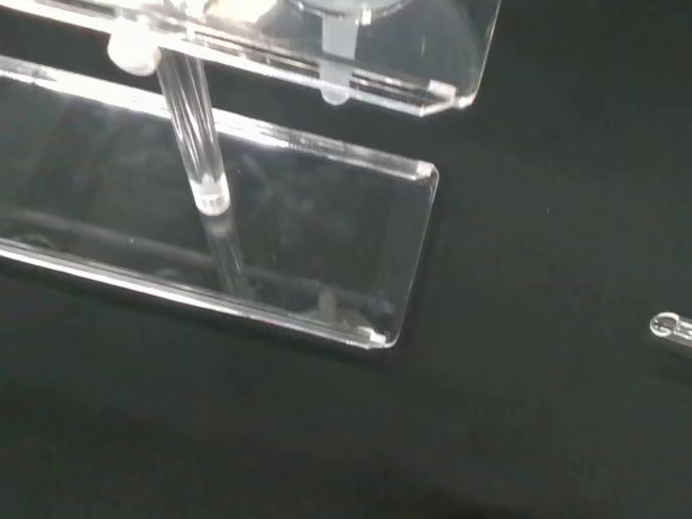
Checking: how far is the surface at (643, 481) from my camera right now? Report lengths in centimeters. approximately 33.3 cm
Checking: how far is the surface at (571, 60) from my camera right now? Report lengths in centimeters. approximately 41.8 cm
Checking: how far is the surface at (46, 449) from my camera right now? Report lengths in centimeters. approximately 33.1 cm
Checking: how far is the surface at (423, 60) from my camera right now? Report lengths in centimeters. approximately 20.0 cm
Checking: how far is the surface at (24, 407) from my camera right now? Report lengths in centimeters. approximately 33.7 cm
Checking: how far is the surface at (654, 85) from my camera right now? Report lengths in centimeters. approximately 41.3 cm
